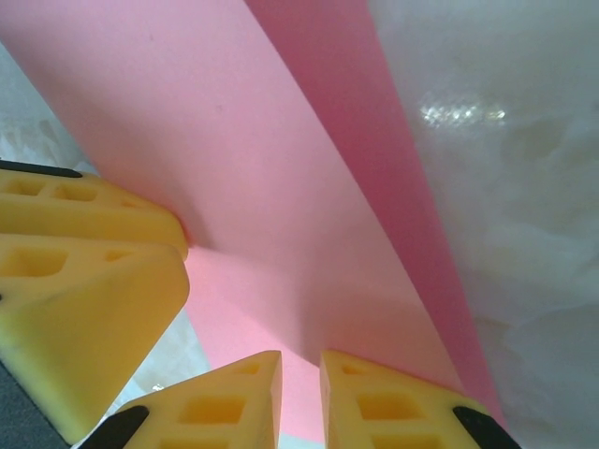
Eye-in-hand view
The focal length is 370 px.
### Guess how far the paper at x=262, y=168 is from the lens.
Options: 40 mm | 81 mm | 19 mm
81 mm

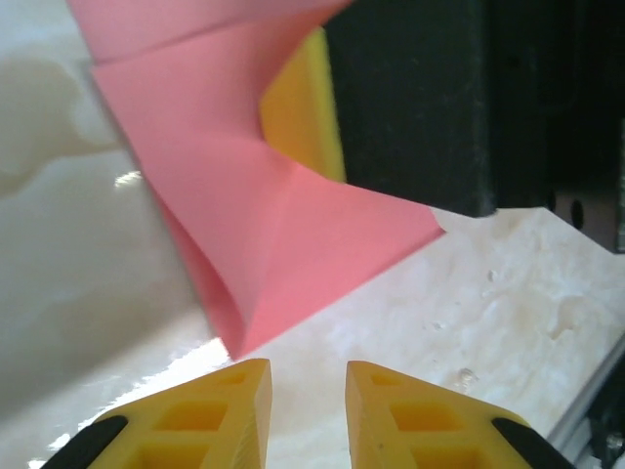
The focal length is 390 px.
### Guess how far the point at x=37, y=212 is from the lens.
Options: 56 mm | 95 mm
95 mm

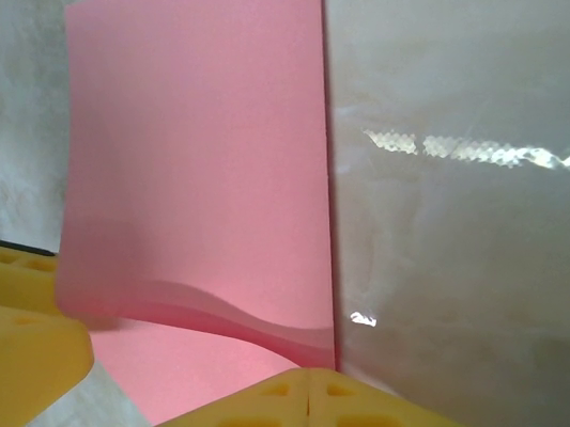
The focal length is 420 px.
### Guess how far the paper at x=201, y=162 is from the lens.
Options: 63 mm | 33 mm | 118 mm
118 mm

